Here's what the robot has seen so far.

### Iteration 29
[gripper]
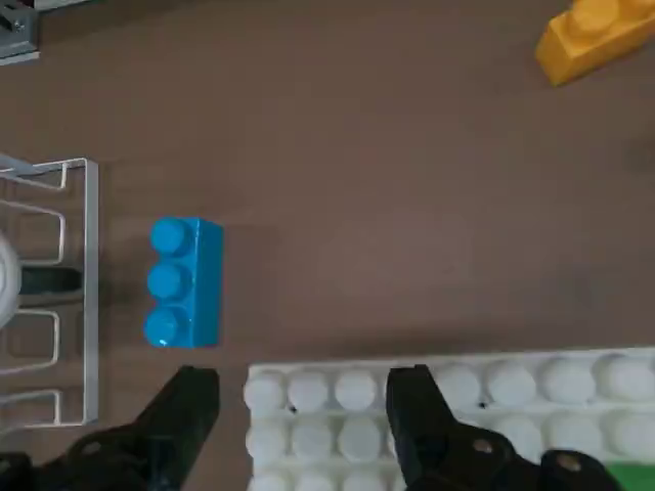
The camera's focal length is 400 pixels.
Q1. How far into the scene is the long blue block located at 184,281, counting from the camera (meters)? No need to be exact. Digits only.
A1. 0.28

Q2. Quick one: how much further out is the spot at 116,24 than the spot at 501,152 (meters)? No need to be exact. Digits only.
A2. 0.08

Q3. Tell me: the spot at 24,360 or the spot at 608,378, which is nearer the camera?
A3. spot at 608,378


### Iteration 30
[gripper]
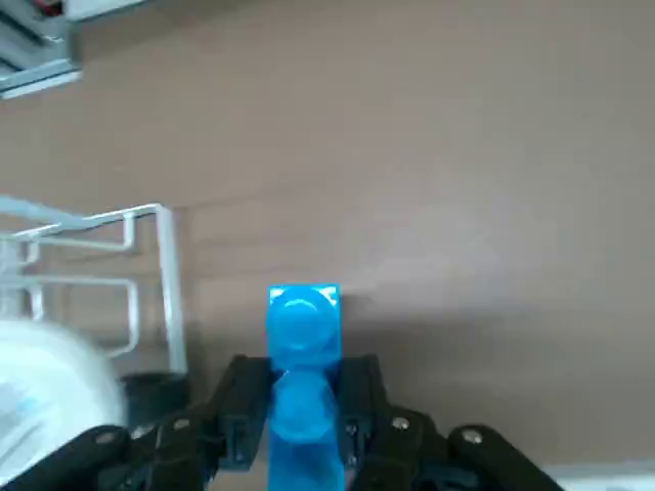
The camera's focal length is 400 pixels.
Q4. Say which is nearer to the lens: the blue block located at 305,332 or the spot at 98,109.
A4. blue block located at 305,332

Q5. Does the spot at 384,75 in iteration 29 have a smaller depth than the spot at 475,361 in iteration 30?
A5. no

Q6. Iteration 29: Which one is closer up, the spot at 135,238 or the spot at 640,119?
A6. spot at 640,119

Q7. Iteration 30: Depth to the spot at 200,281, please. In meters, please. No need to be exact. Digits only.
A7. 0.26

